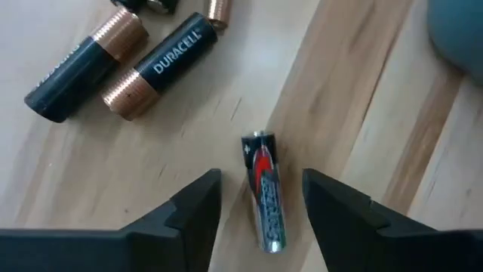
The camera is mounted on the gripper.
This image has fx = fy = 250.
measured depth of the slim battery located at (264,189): 0.09 metres
